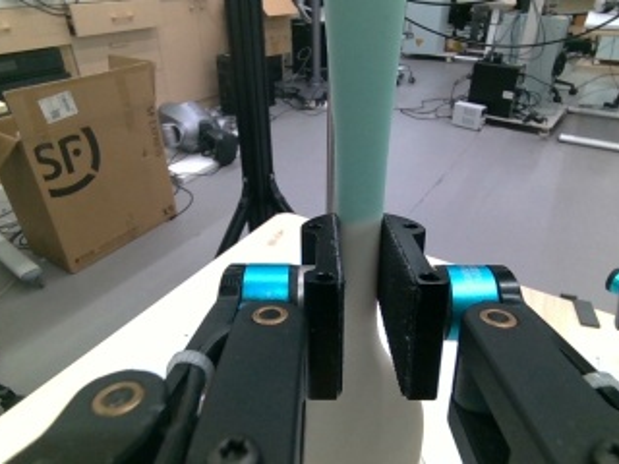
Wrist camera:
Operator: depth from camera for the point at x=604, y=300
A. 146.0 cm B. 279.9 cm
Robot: A. 146.0 cm
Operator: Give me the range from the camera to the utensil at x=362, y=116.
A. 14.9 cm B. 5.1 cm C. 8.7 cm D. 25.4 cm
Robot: C. 8.7 cm
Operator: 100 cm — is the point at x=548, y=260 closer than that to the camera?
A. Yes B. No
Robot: B. No
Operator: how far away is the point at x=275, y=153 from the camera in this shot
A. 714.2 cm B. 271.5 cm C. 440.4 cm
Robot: B. 271.5 cm
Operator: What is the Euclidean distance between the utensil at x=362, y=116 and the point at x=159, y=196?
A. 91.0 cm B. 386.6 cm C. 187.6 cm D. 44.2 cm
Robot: C. 187.6 cm
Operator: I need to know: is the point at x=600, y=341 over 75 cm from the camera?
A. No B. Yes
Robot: A. No
